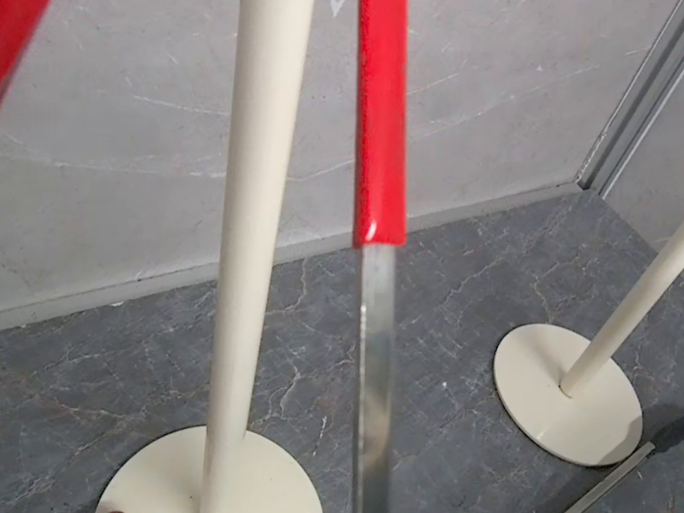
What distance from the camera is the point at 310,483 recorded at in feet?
1.305

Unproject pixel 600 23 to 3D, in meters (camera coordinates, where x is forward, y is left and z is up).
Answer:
(0.615, -0.256, 0.211)

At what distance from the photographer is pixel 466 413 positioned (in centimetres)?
47.5

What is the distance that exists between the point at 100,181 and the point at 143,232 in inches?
2.29

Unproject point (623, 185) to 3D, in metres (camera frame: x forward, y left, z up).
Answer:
(0.767, -0.360, 0.082)

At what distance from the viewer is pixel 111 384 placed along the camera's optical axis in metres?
0.423

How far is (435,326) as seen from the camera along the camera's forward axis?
1.748 ft

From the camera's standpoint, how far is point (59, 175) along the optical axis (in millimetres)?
420

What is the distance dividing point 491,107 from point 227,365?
453 millimetres

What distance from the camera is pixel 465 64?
0.551 m

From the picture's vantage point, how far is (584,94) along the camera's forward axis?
0.675 meters

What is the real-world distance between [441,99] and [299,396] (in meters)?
0.285

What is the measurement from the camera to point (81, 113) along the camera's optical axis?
15.93 inches

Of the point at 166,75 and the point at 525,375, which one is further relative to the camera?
the point at 525,375

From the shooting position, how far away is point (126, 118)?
16.68 inches

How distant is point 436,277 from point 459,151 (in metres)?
0.130

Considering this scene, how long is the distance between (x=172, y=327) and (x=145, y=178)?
10.4cm

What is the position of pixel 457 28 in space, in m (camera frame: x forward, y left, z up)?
(0.521, -0.097, 0.173)

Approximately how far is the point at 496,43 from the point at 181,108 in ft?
0.935
